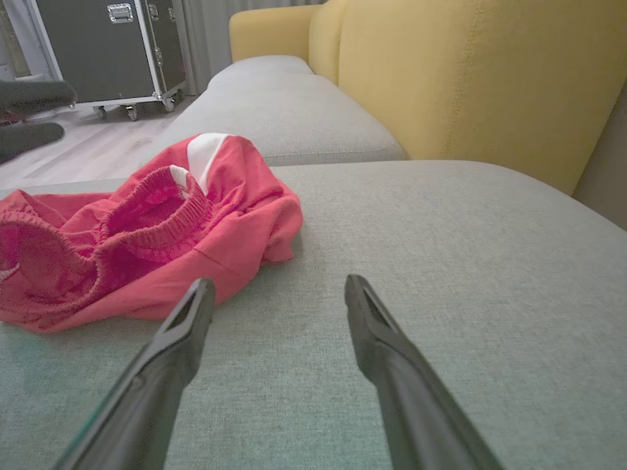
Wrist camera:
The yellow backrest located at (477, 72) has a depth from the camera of 56 cm.
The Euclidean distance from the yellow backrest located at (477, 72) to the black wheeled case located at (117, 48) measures 254 cm.
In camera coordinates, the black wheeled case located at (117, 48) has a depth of 219 cm.
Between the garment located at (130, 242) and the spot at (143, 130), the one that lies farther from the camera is the spot at (143, 130).
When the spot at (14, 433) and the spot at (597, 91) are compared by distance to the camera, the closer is the spot at (14, 433).
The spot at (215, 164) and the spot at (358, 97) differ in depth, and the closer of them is the spot at (215, 164).
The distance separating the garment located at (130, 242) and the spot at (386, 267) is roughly 18 cm.
